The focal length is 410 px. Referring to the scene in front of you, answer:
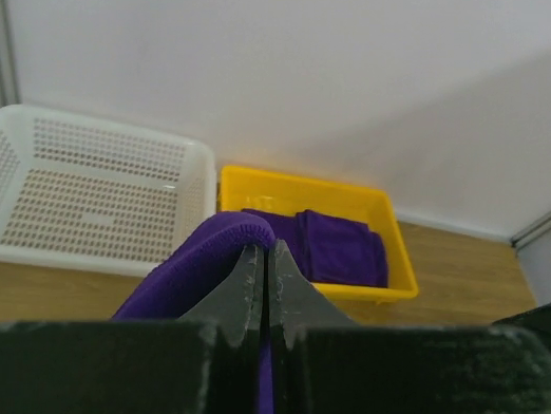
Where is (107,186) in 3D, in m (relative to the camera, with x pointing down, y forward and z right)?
(-0.037, 0.736, -0.303)

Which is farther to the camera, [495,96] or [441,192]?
[441,192]

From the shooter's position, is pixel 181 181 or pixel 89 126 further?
pixel 181 181

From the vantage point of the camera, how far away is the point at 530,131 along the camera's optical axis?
2.626ft

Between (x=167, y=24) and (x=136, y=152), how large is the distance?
0.236 meters

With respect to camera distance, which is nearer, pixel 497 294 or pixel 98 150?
pixel 98 150

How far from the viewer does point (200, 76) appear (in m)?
0.672

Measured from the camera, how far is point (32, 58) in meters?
0.633

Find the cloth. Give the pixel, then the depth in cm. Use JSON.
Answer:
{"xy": [184, 270], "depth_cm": 13.5}

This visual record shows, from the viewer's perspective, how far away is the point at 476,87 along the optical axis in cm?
71.3

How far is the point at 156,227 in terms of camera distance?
0.723 metres

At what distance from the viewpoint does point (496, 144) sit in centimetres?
82.4

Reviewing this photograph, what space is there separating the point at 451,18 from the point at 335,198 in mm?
400

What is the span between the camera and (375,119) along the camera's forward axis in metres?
0.760

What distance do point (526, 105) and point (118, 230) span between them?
29.97 inches

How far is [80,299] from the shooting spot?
24.02 inches

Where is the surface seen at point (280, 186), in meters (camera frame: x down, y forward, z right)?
(-0.042, 0.833, 0.009)

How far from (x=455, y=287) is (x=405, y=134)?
1.197 ft
